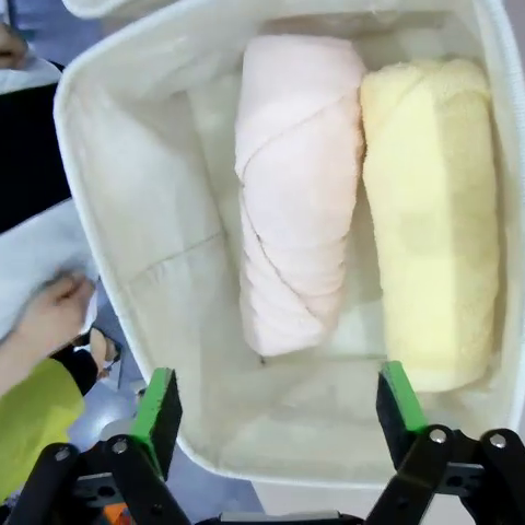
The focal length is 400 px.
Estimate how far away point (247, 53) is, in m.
0.211
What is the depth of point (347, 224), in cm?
24.7
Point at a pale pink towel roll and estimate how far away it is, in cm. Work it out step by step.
Position in the image: (289, 186)
Endpoints: (242, 194), (356, 198)
Size in pixels = sqrt((356 - 242)**2 + (198 - 194)**2) = 114 px
True size ~ 7.0 cm
Distance from the camera = focal length * true size / size in pixels = 400 * 7.0 / 114 = 24.6 cm
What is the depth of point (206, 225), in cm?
30.3
